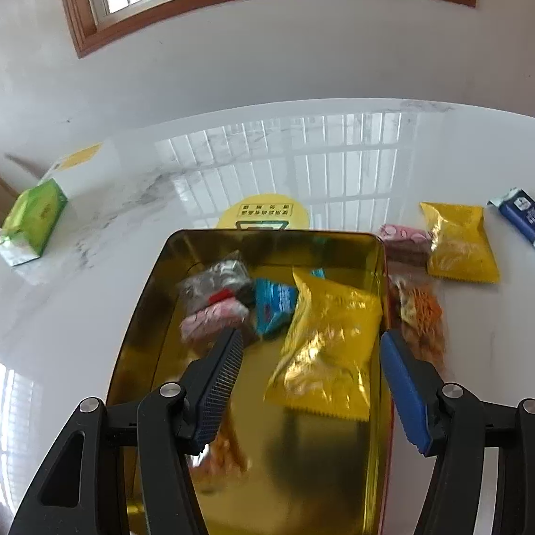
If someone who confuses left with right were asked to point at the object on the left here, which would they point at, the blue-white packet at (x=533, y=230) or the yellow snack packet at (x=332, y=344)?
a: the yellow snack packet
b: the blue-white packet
b
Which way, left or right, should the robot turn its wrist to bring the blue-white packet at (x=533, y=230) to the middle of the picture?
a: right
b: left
a
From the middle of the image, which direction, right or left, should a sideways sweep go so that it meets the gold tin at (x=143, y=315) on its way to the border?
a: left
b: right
a
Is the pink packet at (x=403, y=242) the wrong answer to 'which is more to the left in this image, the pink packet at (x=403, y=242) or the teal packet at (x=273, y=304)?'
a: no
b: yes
b
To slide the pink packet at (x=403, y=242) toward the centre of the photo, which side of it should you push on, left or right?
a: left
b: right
b
